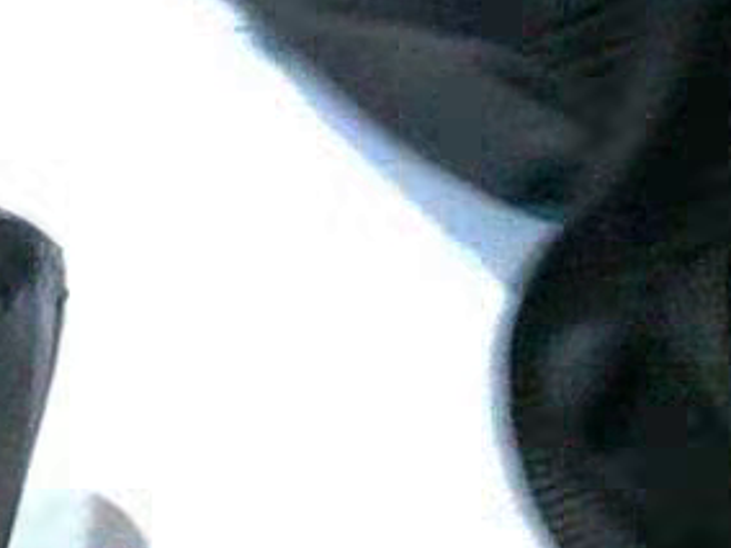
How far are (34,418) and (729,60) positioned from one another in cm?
7.5

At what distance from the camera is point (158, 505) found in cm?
11.3

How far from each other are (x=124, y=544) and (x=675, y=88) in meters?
0.073

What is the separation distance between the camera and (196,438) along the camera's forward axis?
117 mm

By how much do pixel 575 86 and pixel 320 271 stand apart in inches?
1.52

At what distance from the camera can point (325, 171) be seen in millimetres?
142

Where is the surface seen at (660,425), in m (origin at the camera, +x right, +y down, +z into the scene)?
(0.029, 0.015, 0.104)

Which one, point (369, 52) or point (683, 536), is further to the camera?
point (369, 52)

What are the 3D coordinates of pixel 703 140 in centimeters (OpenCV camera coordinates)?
(3.3, -1.3, 10.3)

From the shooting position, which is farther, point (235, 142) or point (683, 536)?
point (235, 142)

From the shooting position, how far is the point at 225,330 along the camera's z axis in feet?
0.411

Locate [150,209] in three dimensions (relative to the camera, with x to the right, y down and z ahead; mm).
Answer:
(-28, -8, 135)

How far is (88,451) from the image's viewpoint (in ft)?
0.377

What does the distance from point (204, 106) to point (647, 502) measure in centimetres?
8.0

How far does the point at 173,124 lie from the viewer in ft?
0.475

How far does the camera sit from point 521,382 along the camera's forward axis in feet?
0.384

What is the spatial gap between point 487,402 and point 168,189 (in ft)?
0.165

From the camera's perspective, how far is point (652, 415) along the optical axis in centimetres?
10.5

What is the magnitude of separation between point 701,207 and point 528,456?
33mm

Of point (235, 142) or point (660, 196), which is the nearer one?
point (660, 196)

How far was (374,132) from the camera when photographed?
5.77 inches
